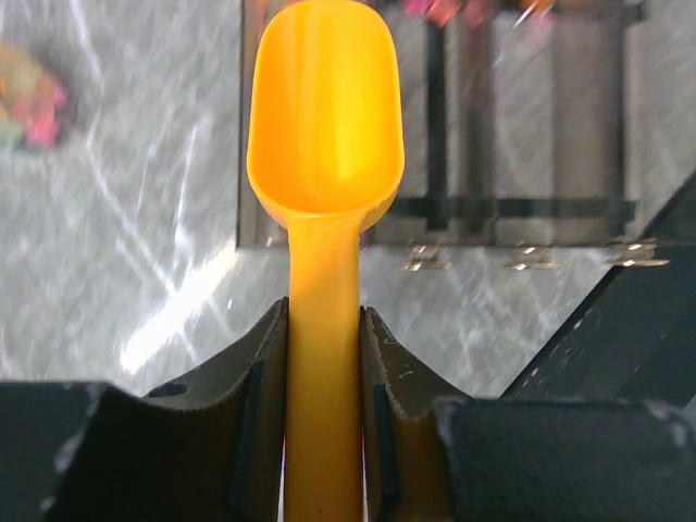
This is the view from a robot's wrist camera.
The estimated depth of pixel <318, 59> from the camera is 180 mm.
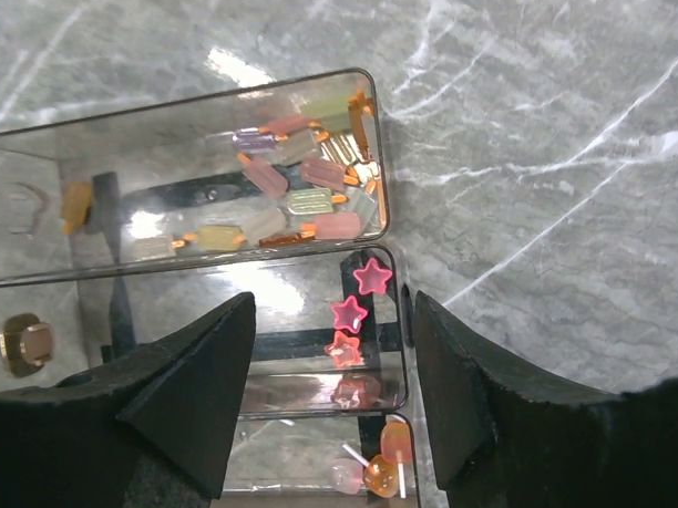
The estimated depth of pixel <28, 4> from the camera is 292 mm.
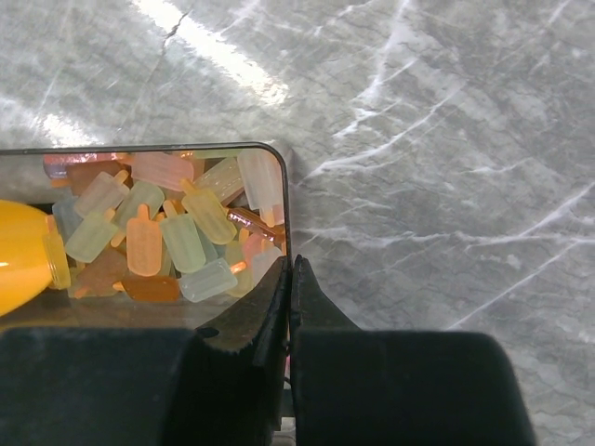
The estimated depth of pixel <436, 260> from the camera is 184 mm.
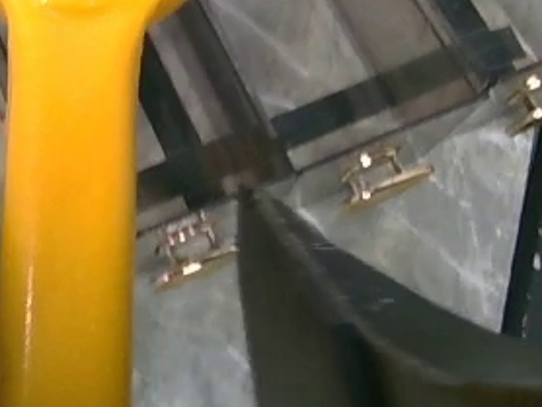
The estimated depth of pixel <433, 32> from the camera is 373 mm.
